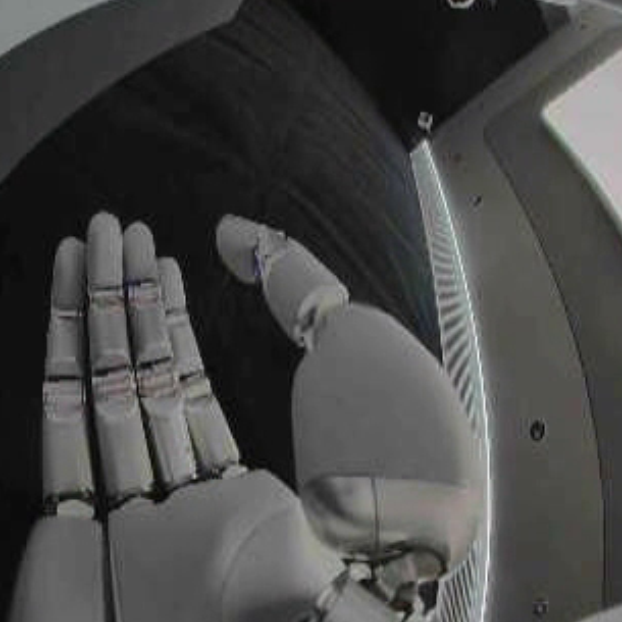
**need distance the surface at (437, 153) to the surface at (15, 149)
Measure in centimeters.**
332.9cm

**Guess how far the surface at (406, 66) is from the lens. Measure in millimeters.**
2440mm

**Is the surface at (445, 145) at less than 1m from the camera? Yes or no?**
no

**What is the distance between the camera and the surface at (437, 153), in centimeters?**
272.5cm

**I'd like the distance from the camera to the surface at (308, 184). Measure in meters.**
1.134m

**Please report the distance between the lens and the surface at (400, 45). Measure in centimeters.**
228.6cm

